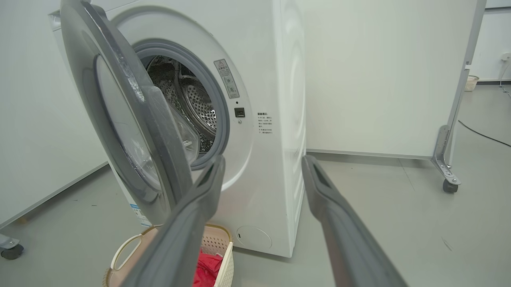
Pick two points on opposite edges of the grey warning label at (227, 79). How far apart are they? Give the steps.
Actual size ≈ 7.7 cm
Endpoints: (219, 60), (235, 97)
Size in the image = √((235 - 219)² + (97 - 60)²) = 40 px
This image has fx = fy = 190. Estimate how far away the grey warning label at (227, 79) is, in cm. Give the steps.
Depth = focal length × actual size / size in the image = 190 × 7.7 / 40 = 36.6 cm
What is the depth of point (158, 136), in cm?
22.9
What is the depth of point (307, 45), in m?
0.81
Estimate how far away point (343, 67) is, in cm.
79.5
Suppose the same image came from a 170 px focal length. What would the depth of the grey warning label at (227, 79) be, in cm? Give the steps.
Depth = focal length × actual size / size in the image = 170 × 7.7 / 40 = 32.7 cm
